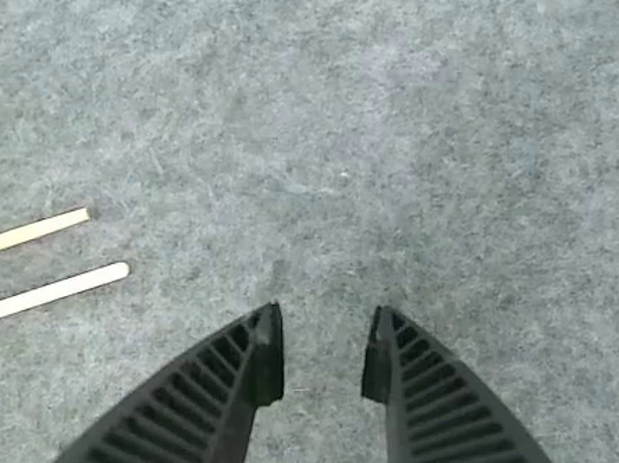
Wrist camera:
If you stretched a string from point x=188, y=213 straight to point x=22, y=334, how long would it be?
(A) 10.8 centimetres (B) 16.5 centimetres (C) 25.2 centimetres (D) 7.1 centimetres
D
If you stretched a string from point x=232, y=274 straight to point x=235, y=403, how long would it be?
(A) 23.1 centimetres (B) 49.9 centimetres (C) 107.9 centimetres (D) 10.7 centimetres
D
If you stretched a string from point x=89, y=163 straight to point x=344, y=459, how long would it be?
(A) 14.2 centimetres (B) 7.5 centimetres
A
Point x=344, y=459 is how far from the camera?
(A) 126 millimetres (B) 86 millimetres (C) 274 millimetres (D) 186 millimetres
D
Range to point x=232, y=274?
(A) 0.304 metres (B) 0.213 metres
B
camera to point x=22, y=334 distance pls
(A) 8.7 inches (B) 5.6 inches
A
